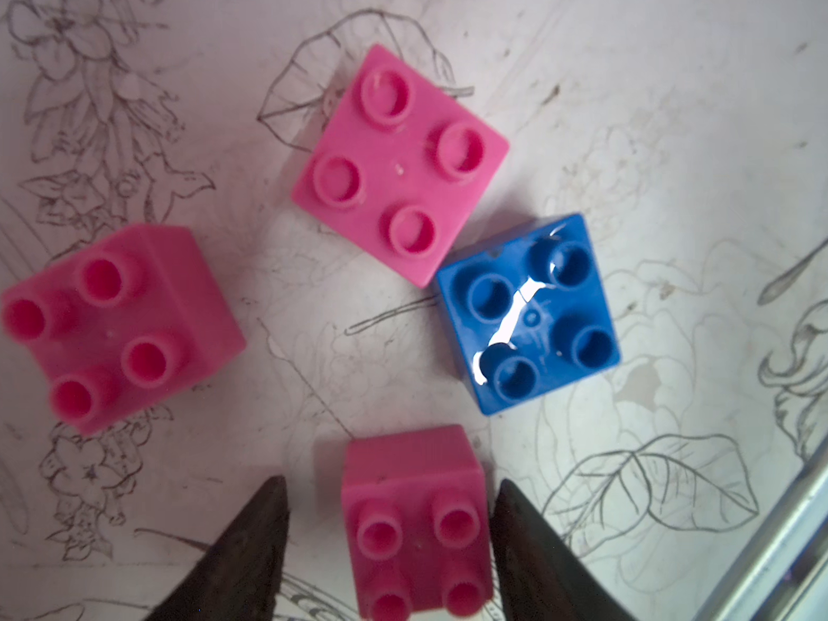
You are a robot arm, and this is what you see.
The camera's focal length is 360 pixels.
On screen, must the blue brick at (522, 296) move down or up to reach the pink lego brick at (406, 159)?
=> Up.
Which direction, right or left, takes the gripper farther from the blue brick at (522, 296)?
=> Left.
